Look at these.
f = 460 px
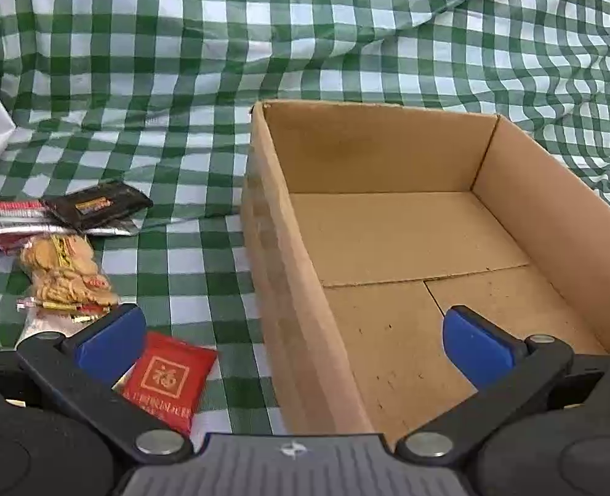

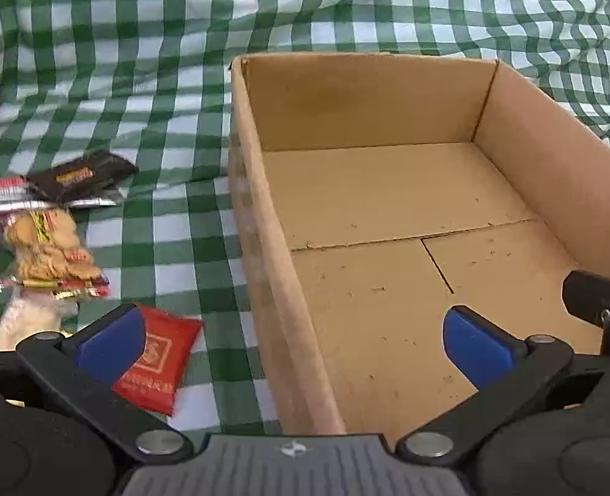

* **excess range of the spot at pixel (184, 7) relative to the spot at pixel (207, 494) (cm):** 45.1
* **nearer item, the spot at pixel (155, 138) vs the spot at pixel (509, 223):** spot at pixel (509, 223)
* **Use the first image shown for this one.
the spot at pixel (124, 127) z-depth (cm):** 56.3
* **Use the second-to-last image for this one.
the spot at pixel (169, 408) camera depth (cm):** 28.9
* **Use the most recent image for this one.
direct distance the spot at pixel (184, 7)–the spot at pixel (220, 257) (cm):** 34.2
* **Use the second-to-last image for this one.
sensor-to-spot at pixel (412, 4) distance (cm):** 60.6
